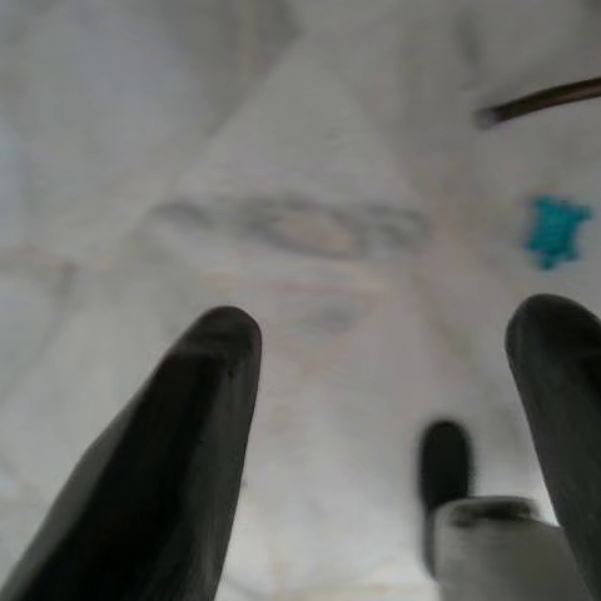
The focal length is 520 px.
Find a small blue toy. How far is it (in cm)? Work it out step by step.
Location: (556, 231)
Opposite edges: (543, 269), (563, 200)
Size in pixels = sqrt((563 - 543)**2 + (269 - 200)**2) = 72 px
Actual size ~ 9.5 cm
Depth = focal length * actual size / size in pixels = 520 * 9.5 / 72 = 68.6 cm
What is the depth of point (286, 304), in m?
0.693
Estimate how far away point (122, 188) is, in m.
0.794
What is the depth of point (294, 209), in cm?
71.8
